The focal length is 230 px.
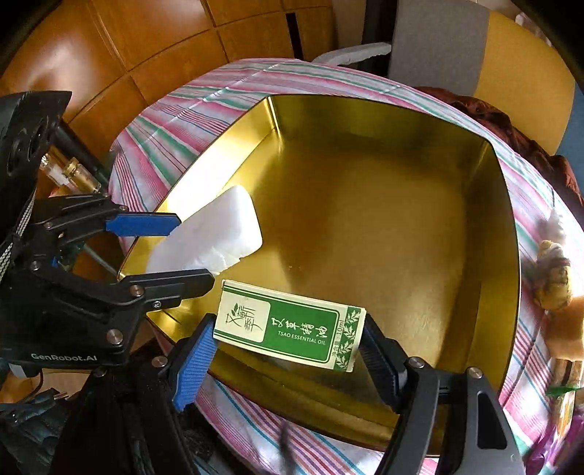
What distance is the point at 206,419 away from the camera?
13.7 cm

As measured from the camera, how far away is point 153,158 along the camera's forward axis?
1.040 ft

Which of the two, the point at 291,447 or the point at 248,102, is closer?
the point at 291,447

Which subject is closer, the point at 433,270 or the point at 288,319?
the point at 288,319

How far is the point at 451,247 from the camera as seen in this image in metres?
0.157

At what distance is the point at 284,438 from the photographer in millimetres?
122

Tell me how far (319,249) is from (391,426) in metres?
0.149

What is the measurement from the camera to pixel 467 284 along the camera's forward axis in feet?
0.458

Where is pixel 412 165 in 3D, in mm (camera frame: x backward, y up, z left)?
(-203, 98, -137)

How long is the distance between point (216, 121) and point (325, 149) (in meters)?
0.219

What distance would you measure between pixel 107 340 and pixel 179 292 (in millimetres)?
50

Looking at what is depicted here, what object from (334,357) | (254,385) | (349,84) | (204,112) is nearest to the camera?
(334,357)

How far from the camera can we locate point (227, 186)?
0.768ft

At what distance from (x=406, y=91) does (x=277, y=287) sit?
40.5 centimetres

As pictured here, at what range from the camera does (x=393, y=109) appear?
183mm

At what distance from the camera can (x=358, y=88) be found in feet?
0.988

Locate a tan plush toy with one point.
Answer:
(555, 274)

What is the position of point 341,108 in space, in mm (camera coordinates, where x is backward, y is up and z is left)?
(-212, 168, -63)
